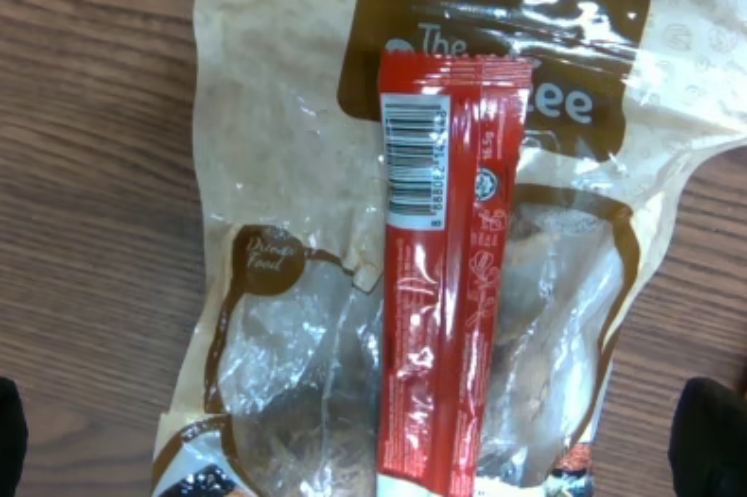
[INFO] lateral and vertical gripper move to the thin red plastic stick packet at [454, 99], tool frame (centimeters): right 2.7, up 3.1
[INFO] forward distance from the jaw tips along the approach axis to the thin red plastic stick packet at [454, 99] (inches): 2.5
